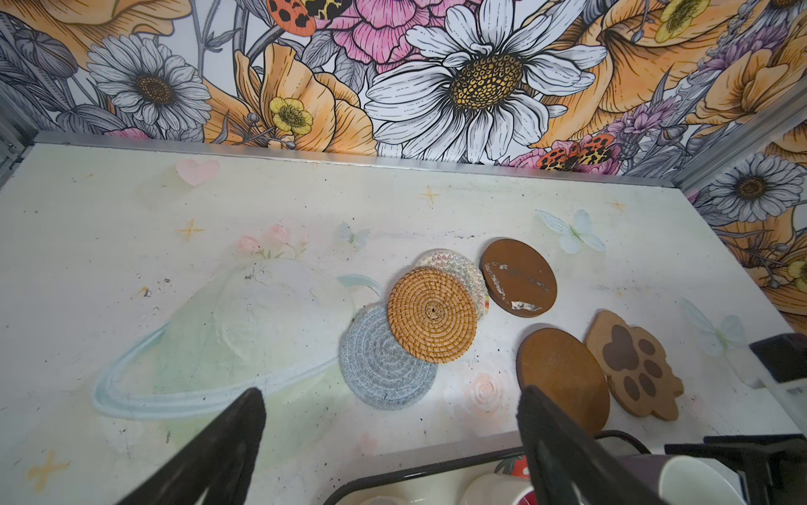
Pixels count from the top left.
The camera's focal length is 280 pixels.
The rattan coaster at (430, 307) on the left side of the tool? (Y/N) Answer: N
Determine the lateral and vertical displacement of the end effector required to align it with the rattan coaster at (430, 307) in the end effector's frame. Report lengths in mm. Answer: 47 mm right, 128 mm down
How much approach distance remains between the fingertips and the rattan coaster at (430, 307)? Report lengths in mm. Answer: 209 mm
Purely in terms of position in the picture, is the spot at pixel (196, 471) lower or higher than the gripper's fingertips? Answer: lower
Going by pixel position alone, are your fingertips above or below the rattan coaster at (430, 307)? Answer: below
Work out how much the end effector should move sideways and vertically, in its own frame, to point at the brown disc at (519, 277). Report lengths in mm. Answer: 178 mm right, 127 mm down
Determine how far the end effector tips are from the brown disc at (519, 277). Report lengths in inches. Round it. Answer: 14 in
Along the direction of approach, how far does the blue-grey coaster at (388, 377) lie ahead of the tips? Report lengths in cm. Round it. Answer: 15 cm
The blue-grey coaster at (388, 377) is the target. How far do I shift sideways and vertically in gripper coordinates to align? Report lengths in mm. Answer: 3 mm left, 164 mm down
